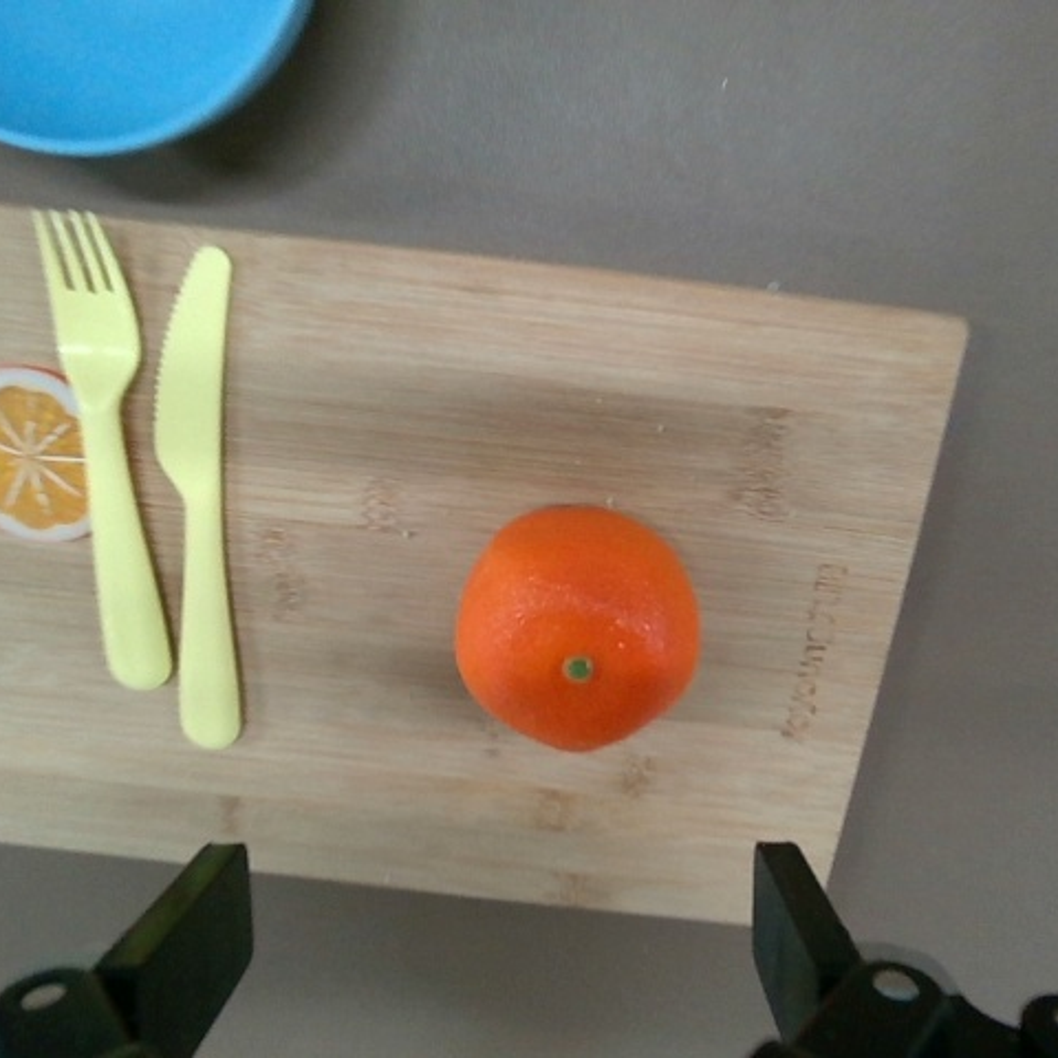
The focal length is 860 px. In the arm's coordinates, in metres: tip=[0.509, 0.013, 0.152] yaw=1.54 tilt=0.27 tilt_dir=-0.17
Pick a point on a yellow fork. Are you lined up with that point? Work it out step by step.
Yellow fork: pixel (102, 463)
Going straight down, the gripper lands at: (531, 661)
Error right in the picture: about -0.140 m
Error up in the picture: about 0.045 m
Picture right, in the arm's axes = (cos(yaw), sin(yaw)) = (cos(1.54), sin(1.54)) = (0.031, 1.000)
Picture up, in the arm's axes = (-sin(yaw), cos(yaw)) = (-1.000, 0.031)
Move = error right * picture right + error up * picture up = -0.140 * (0.031, 1.000) + 0.045 * (-1.000, 0.031) = (-0.049, -0.139) m
Goal = tip + move = (0.509, 0.013) + (-0.049, -0.139) = (0.460, -0.126) m
Distance to move = sqrt((-0.049)^2 + (-0.139)^2) = 0.147 m
Lined up (within 0.02 m)? 0.147 >= 0.02, so no
